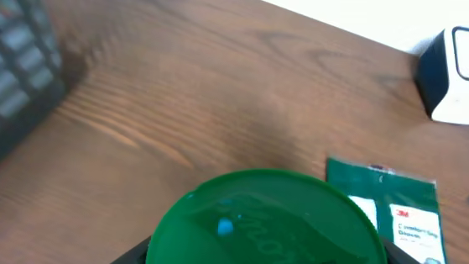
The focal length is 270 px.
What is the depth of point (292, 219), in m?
0.078
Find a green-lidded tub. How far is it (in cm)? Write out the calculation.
Position in the image: (267, 226)
Edge pixels: (153, 235), (378, 235)
Apparent size = 378 - 153 = 225 px
True size ~ 6.3 cm
Depth = focal length * true size / apparent size = 270 * 6.3 / 225 = 7.6 cm
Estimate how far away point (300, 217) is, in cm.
7.9
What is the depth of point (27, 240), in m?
0.229
